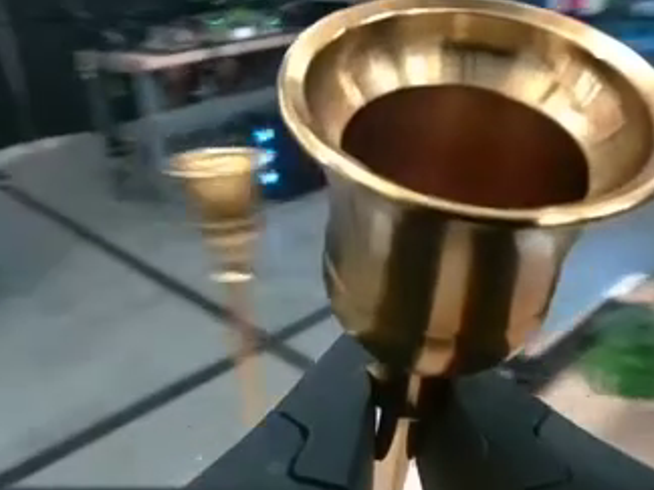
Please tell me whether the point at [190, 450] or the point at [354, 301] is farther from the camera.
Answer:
The point at [190, 450].
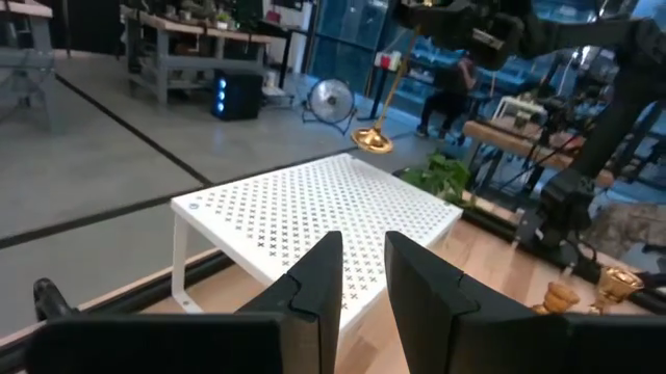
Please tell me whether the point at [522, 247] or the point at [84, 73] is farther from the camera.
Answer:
The point at [84, 73].
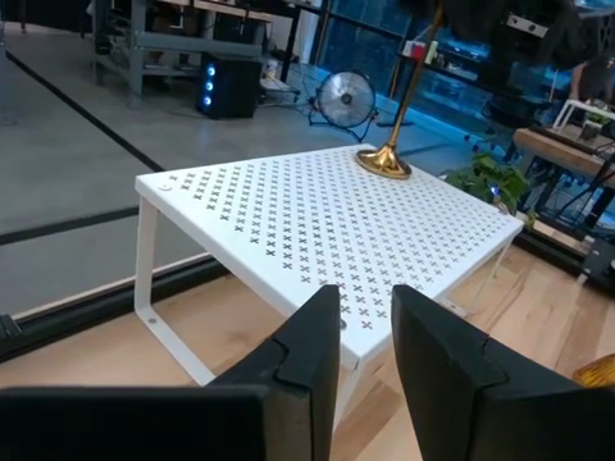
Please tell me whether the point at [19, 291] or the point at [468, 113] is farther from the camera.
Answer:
The point at [468, 113].
